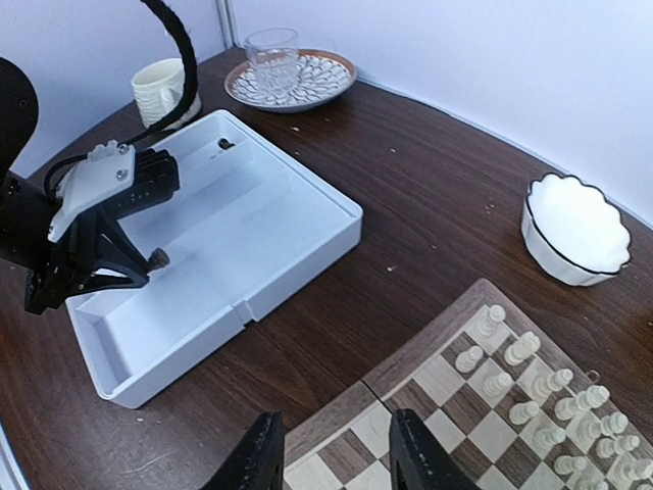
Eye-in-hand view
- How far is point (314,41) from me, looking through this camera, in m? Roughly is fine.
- Depth: 0.58 m.
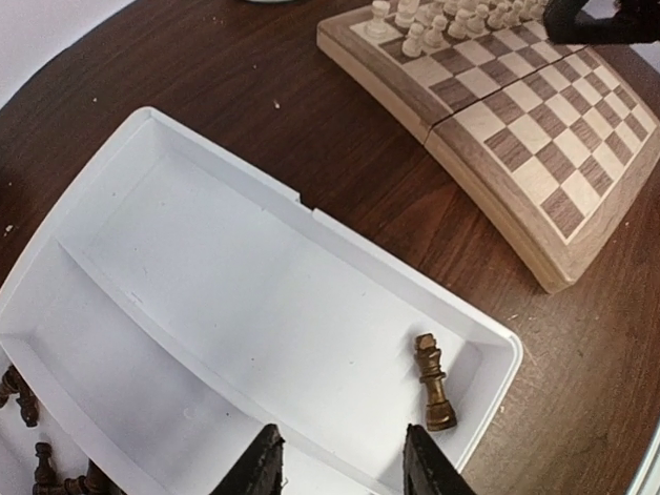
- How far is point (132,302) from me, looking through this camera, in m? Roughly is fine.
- Depth: 0.20 m.
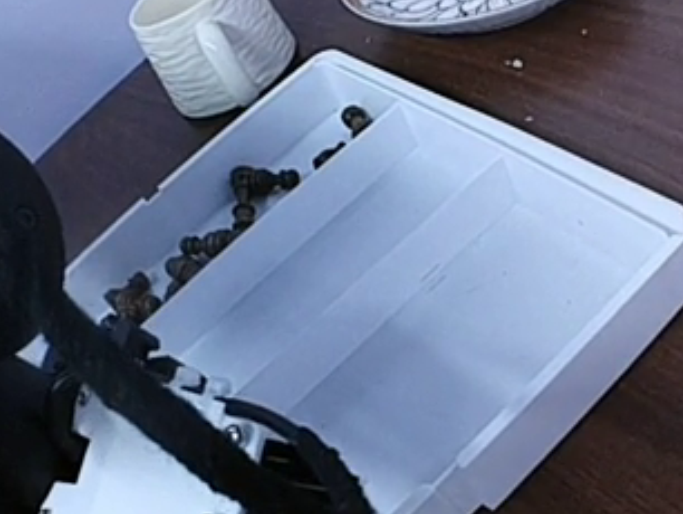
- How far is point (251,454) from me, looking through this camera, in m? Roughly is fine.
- Depth: 0.19 m.
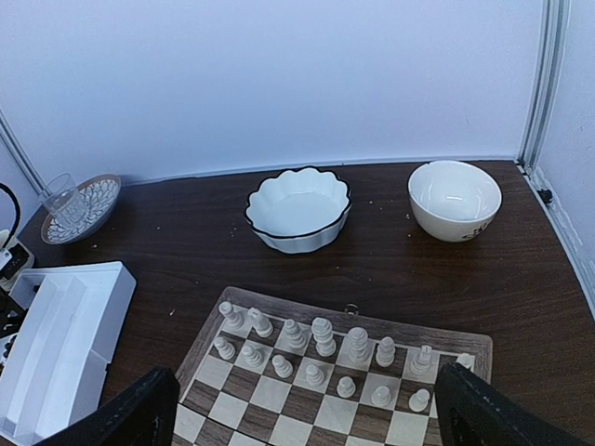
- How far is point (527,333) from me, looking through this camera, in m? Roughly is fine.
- Depth: 0.26 m.
